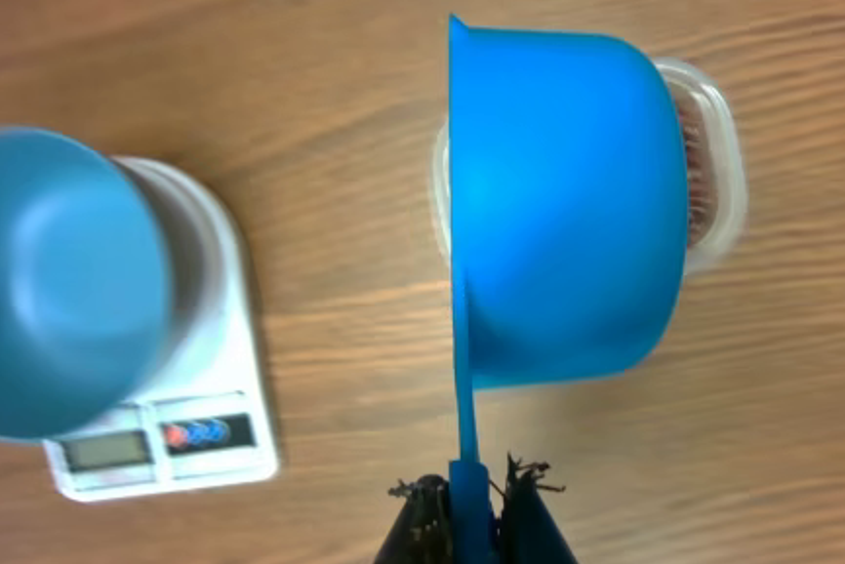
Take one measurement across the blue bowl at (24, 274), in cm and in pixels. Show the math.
Physical size ≈ 16.7 cm
Edges: (6, 130), (44, 438)
Size in the image = √((44 − 6)² + (438 − 130)²) = 310 px
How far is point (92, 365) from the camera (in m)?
0.393
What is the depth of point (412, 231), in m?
0.416
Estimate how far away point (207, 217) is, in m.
0.403
